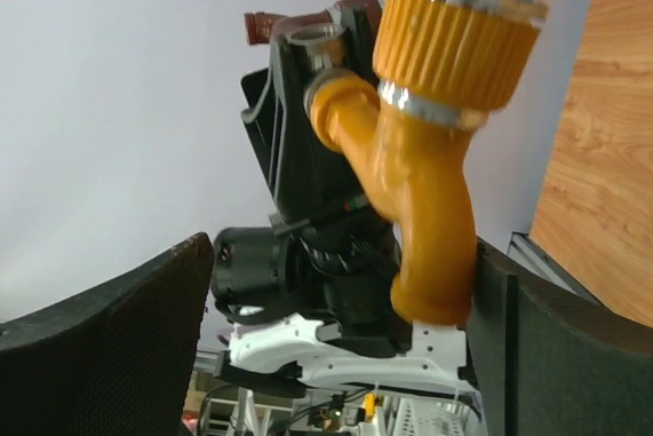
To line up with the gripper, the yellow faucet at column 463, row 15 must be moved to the left in this image.
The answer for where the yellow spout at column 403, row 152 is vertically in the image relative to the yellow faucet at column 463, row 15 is down.
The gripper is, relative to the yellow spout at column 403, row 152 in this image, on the left.
